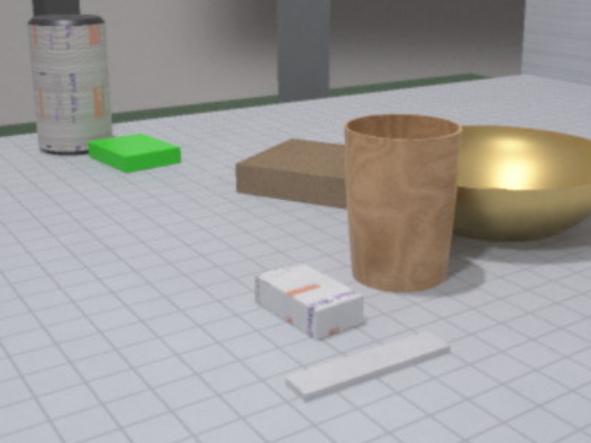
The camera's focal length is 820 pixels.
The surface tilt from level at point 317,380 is 0°.
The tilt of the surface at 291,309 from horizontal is 90°.
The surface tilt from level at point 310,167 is 2°.
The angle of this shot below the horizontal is 19°.
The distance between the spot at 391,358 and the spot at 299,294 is 6 centimetres.
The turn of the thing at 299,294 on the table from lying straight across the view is 55°.
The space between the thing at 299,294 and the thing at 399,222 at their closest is 3 centimetres.
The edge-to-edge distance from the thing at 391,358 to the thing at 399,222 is 5 centimetres.
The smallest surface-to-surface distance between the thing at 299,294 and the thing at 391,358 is 3 centimetres.
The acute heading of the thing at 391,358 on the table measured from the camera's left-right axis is 30°.
